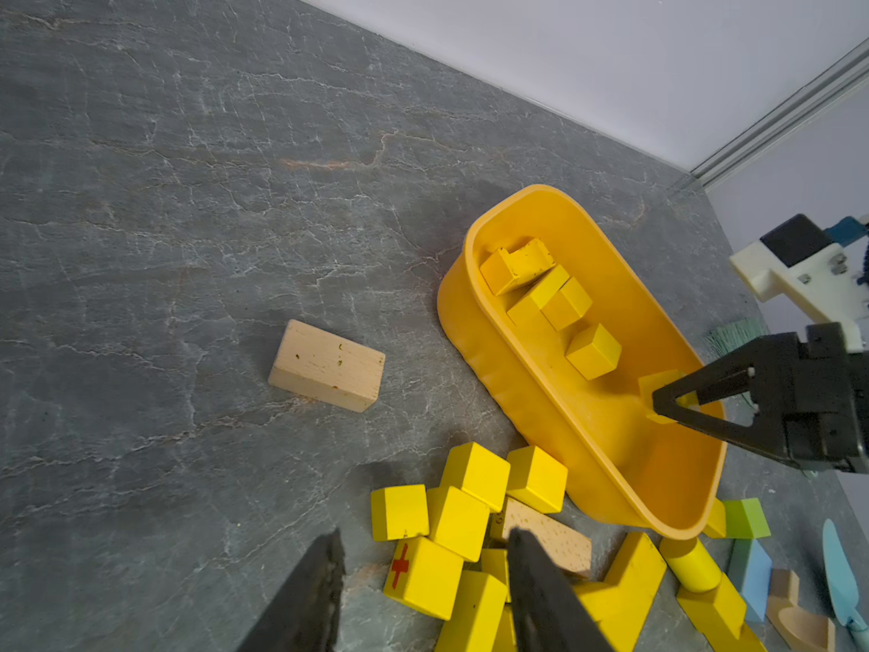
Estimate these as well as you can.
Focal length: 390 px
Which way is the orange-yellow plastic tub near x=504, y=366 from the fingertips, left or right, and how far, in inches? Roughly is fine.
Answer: Something like 2 in right.
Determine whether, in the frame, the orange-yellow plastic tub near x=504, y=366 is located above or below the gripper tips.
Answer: The orange-yellow plastic tub near x=504, y=366 appears above the gripper tips in the frame.
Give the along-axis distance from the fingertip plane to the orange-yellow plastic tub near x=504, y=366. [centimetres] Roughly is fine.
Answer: 16 cm or so.
